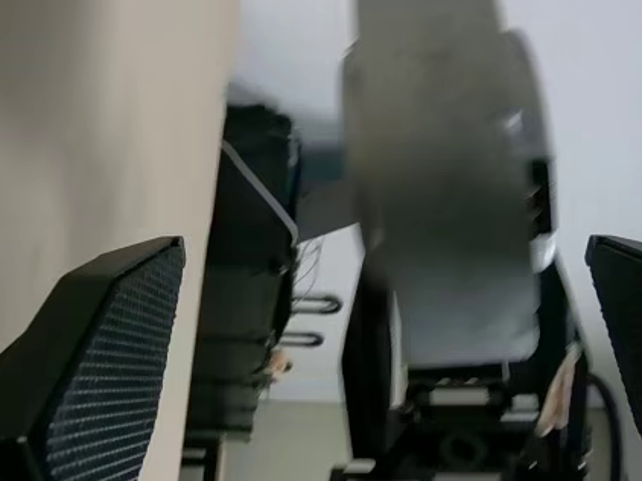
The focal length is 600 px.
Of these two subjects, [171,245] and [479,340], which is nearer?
[171,245]

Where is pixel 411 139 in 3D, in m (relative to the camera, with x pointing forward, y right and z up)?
(0.113, 0.017, 0.019)

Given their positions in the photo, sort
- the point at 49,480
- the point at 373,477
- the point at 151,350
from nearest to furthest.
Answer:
the point at 49,480
the point at 151,350
the point at 373,477

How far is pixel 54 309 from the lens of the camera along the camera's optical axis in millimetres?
70

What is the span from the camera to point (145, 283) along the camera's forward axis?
0.084 meters

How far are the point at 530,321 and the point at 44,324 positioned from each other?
0.098 m

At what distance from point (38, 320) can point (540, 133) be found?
0.092 meters

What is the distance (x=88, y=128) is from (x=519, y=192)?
15.5 centimetres

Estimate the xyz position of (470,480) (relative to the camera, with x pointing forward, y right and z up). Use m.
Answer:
(0.165, 0.041, -0.066)

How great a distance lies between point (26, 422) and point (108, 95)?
193 mm

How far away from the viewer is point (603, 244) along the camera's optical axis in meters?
0.099

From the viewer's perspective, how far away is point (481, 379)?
0.604 feet

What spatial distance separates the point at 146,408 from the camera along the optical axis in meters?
0.086

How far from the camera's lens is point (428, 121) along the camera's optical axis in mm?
112

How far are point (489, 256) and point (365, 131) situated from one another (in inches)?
1.35

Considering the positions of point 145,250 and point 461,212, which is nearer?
point 145,250

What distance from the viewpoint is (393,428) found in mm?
172

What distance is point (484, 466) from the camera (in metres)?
0.168

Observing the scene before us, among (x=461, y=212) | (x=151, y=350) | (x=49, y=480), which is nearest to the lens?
(x=49, y=480)

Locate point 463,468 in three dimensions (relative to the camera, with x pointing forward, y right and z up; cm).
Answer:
(16.9, 4.0, -6.4)

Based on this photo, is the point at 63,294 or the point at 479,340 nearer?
the point at 63,294

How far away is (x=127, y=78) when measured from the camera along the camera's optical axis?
9.85 inches
